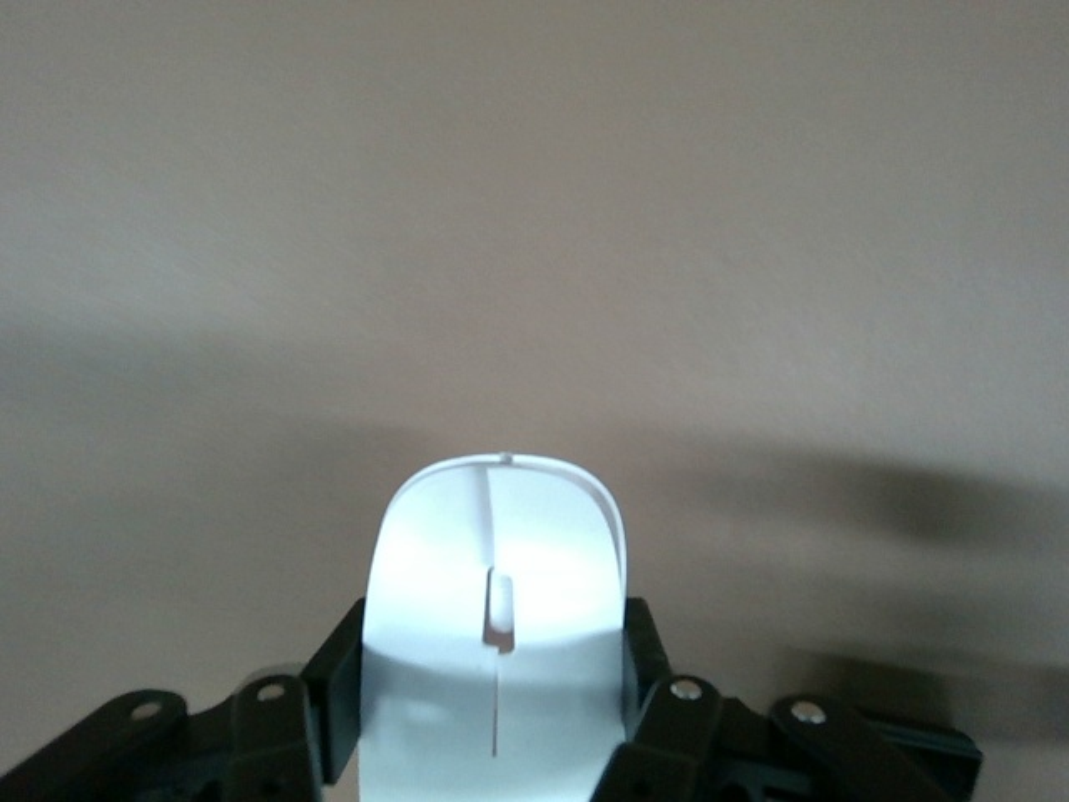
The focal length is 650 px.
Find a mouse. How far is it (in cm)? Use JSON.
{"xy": [491, 680], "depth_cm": 13.3}
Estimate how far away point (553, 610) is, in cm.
13.4
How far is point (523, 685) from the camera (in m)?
0.133
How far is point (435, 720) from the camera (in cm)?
13.3
